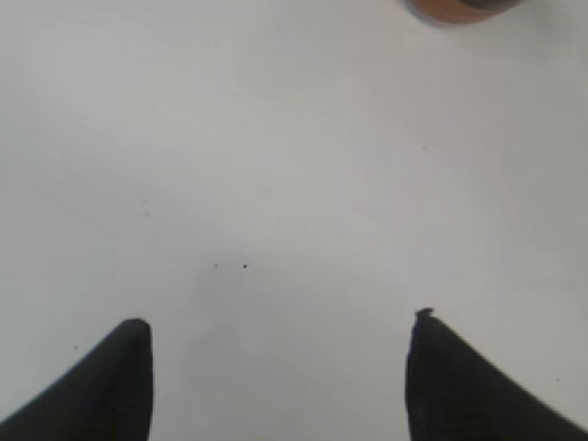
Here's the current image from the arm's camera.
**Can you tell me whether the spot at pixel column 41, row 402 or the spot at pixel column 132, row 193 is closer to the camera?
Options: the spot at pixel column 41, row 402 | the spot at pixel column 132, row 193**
the spot at pixel column 41, row 402

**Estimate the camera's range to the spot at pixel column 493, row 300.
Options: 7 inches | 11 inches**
11 inches

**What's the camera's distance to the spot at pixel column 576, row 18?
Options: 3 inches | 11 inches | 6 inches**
11 inches

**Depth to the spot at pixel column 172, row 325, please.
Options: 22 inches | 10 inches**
10 inches

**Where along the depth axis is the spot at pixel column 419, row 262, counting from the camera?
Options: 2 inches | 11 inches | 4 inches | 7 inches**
11 inches

